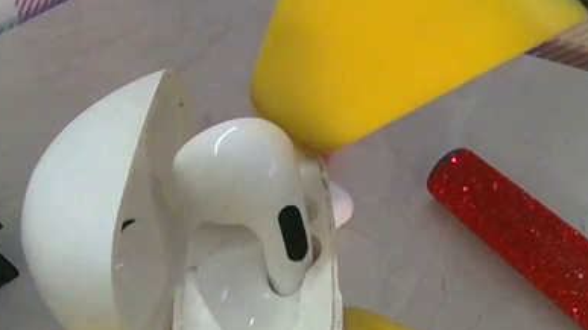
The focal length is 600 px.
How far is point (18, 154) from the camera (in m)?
0.433
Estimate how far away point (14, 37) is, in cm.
57.4
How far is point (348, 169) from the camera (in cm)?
42.6
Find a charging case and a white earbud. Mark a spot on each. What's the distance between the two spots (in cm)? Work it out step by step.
Charging case: pixel (135, 279), depth ≈ 6.3 cm
White earbud: pixel (236, 172), depth ≈ 7.1 cm
Difference in the image plane ≈ 1.5 cm
Depth difference = 7.1 − 6.3 = 0.8 cm
Straight-line distance = √(difference in the image plane² + depth difference²) = √(1.5² + 0.8²) = 1.7 cm
